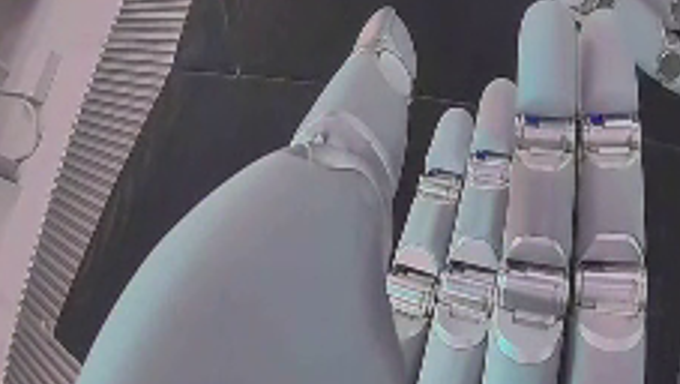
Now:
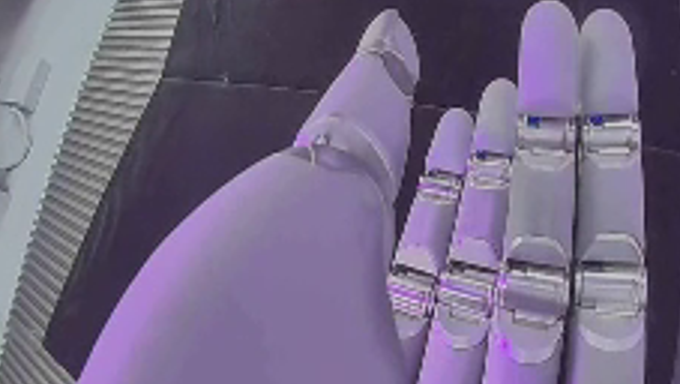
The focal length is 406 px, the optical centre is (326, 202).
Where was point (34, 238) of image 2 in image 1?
[44, 229]
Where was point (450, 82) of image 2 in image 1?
[452, 80]
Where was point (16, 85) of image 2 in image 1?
[25, 77]
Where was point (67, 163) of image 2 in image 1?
[76, 154]
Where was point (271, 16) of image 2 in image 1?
[280, 9]
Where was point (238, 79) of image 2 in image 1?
[247, 71]
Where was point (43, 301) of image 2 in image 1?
[54, 291]
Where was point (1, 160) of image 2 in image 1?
[11, 151]
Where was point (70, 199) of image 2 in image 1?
[80, 190]
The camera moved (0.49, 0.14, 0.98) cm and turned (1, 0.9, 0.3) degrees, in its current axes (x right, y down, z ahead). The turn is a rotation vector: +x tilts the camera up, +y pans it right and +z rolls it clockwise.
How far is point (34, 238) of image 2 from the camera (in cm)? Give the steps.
Same point in image 1: (44, 229)
Lens distortion: too large to triangulate
Estimated depth ≈ 123.0 cm
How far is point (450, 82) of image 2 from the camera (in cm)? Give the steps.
Same point in image 1: (452, 80)
Lens distortion: too large to triangulate
Estimated depth ≈ 79.5 cm
